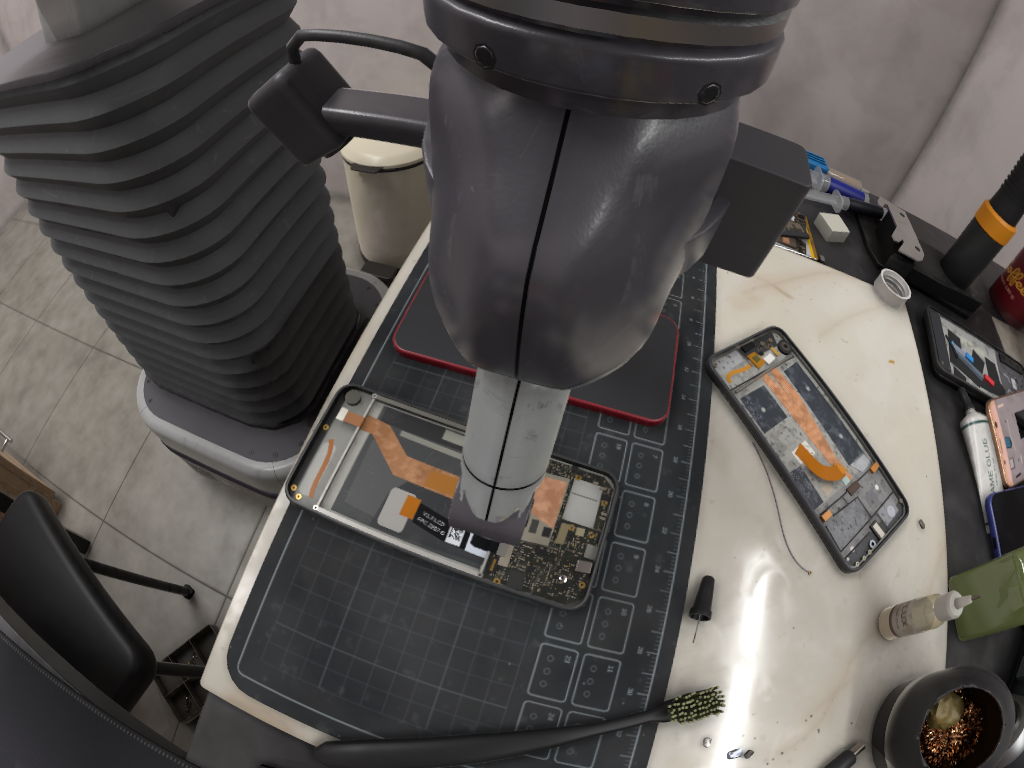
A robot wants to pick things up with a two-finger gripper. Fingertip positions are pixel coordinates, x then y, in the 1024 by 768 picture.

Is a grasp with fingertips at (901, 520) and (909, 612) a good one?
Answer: No

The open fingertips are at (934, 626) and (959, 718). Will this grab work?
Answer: No

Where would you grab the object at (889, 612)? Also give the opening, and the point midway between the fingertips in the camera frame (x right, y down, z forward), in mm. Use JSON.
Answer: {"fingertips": [[927, 559], [932, 664]], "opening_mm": 56, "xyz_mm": [212, 115, 176]}

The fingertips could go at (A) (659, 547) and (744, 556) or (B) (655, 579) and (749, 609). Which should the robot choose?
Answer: B

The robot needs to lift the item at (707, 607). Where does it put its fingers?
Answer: [[654, 595], [742, 604]]

